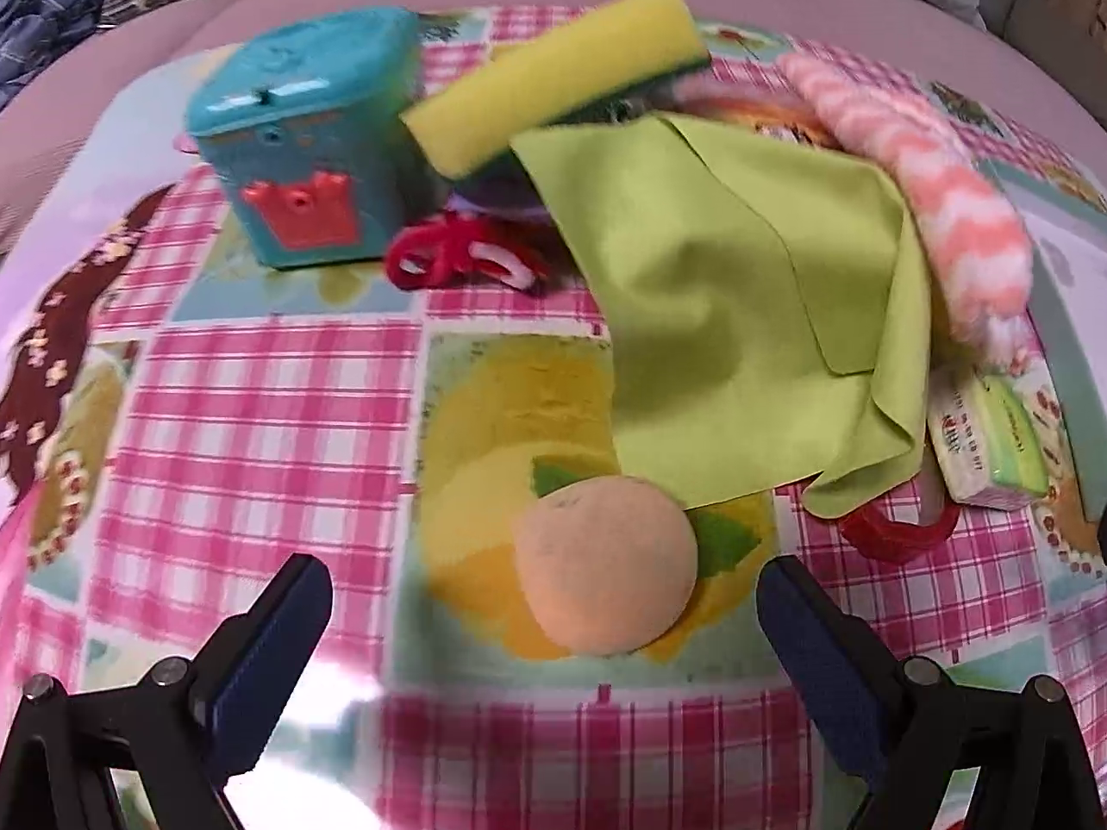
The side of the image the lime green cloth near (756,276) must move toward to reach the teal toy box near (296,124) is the left.
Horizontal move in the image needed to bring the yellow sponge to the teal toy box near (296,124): left.
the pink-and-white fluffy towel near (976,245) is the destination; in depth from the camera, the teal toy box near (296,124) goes closer
